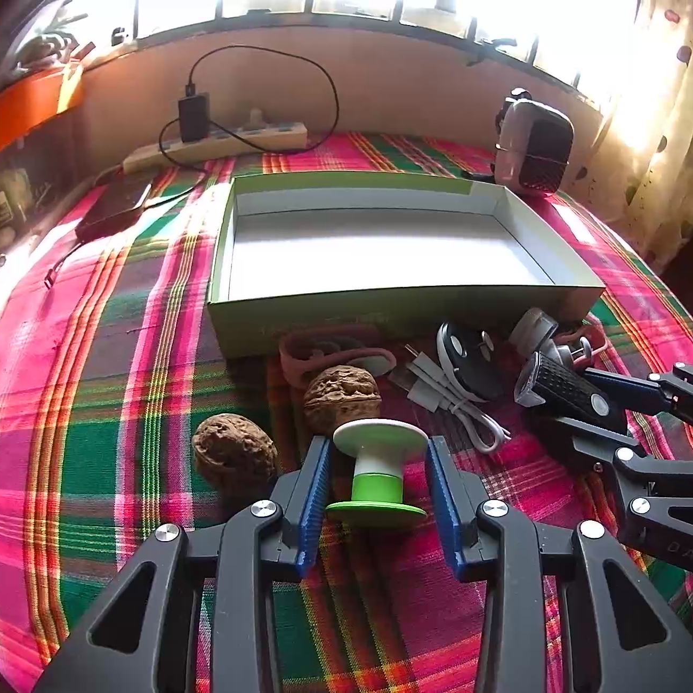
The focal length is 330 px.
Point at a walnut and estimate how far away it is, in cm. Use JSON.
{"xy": [340, 395], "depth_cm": 11.9}
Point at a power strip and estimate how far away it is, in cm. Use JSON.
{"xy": [287, 136], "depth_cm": 33.6}
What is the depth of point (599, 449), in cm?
11.5
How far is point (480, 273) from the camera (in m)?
0.22
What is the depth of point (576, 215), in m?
0.38
